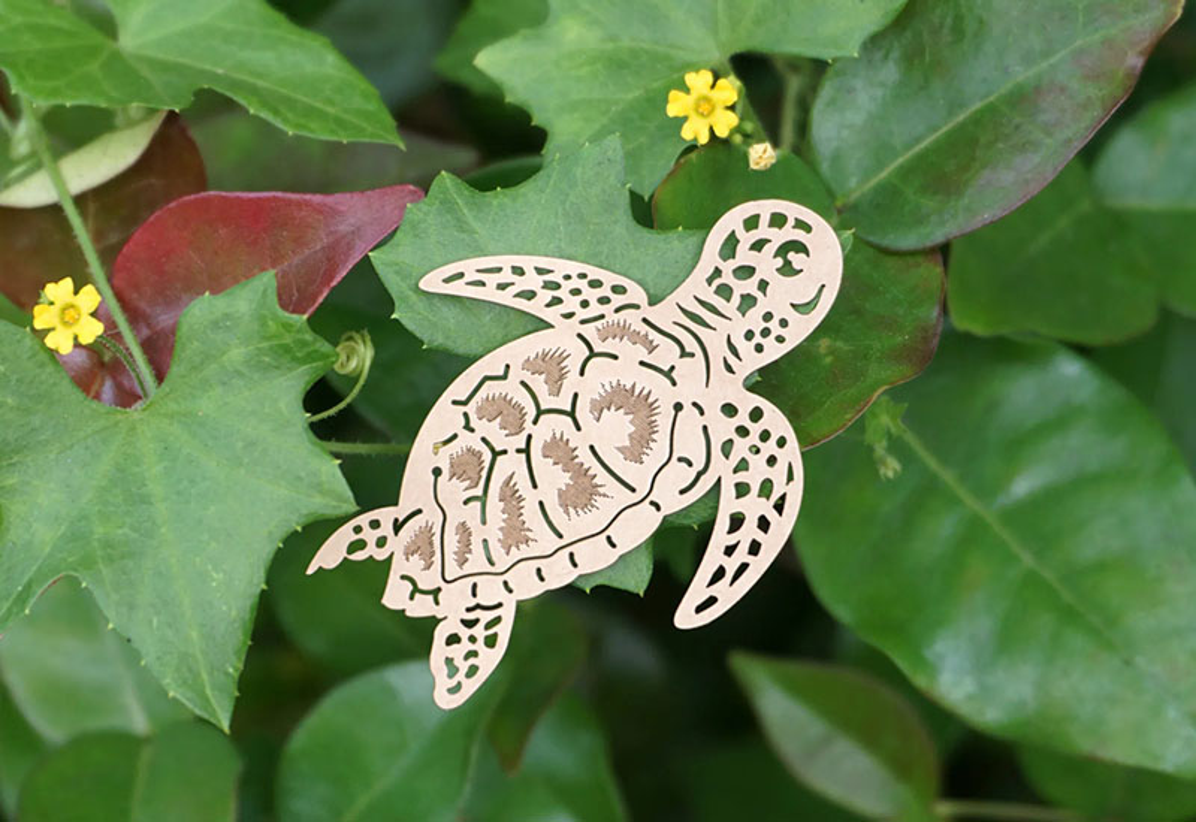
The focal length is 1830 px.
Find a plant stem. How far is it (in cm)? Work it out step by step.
Pixel: (88, 251)
Opposite edges: (26, 108), (151, 395)
Size in pixels = √((151 − 26)² + (395 − 108)²) = 313 px
Physical size ≈ 4.6 cm
Distance = focal length × physical size / size in pixels = 1830 × 4.6 / 313 = 26.9 cm
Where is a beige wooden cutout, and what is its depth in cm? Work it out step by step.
Pixel: (600, 434)
Opposite edges: (384, 604), (837, 241)
Size in pixels = √((837 − 384)² + (604 − 241)²) = 580 px
Physical size ≈ 7.9 cm
Distance = focal length × physical size / size in pixels = 1830 × 7.9 / 580 = 24.9 cm
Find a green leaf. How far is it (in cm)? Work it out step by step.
Pixel: (525, 227)
Opposite edges: (381, 278), (698, 233)
Size in pixels = √((698 − 381)² + (278 − 233)²) = 320 px
Physical size ≈ 4.5 cm
Distance = focal length × physical size / size in pixels = 1830 × 4.5 / 320 = 25.7 cm
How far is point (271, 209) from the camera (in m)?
0.269
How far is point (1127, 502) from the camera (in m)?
0.295
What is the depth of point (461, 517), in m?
0.248
